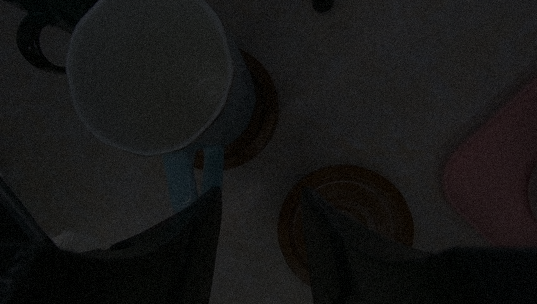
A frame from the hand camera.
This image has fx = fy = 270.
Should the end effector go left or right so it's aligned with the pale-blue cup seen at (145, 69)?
left
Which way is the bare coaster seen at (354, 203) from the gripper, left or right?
right
